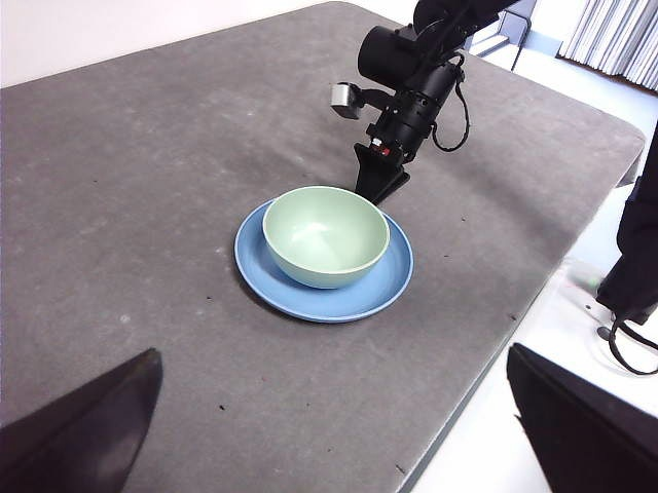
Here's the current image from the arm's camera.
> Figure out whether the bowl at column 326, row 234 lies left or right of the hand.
left
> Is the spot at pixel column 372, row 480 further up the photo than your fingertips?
no
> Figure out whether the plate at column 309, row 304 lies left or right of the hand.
left
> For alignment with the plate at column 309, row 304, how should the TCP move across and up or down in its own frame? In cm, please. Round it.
left by 3 cm, down by 16 cm
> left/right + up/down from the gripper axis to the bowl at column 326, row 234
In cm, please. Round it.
left by 1 cm, down by 11 cm
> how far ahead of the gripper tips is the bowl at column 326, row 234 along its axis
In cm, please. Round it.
43 cm
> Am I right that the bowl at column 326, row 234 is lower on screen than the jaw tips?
no
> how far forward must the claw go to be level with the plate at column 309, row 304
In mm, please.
332 mm
